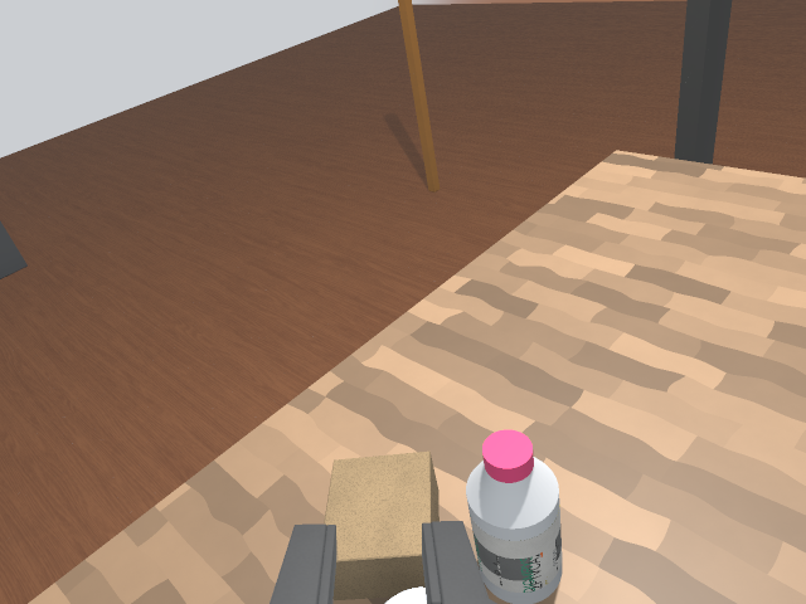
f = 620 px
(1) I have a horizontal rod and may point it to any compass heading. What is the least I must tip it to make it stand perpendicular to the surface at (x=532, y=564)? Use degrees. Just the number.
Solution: 0
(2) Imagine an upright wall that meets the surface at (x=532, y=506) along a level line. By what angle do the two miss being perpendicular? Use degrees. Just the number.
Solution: 57
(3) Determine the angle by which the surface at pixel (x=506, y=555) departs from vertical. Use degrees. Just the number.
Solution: 0
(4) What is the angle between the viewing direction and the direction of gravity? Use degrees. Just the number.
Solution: 56
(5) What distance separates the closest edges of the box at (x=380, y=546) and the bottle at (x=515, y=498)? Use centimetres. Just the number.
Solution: 2.8
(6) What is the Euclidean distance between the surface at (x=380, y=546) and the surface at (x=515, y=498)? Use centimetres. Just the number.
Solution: 10.6
